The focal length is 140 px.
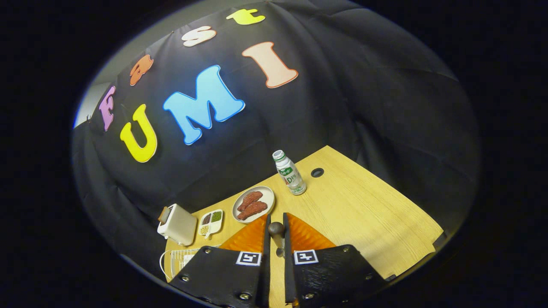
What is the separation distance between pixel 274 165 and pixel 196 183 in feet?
1.433

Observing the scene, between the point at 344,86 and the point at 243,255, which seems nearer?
the point at 243,255

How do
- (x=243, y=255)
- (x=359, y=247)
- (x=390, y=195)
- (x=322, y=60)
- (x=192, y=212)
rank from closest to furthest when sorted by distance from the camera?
1. (x=243, y=255)
2. (x=359, y=247)
3. (x=390, y=195)
4. (x=322, y=60)
5. (x=192, y=212)

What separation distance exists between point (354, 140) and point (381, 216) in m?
0.591

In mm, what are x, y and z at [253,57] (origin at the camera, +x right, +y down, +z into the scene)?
(-116, -538, 477)

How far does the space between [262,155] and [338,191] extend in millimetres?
397

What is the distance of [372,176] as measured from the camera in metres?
0.392

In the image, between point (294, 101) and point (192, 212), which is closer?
point (294, 101)

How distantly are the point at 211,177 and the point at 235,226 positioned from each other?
1.017 ft

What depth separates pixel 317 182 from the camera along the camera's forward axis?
0.504 m

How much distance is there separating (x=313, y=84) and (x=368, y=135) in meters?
0.408

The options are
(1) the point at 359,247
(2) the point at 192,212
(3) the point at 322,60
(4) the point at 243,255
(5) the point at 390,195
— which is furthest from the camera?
(2) the point at 192,212

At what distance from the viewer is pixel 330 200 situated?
40.4 centimetres

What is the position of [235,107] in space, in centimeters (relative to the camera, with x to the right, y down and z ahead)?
(-19.0, -26.5, 55.9)

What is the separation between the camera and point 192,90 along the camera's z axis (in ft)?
1.570

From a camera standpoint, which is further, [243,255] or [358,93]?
[358,93]

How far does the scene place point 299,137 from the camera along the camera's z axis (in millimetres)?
672

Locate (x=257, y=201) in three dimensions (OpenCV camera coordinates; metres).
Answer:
(-0.087, 0.198, 0.546)

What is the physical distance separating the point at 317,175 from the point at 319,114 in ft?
1.164

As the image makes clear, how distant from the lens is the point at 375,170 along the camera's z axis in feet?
2.129

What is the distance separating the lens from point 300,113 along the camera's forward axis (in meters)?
0.627

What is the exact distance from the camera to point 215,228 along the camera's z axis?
1.619 ft

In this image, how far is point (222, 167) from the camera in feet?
2.126
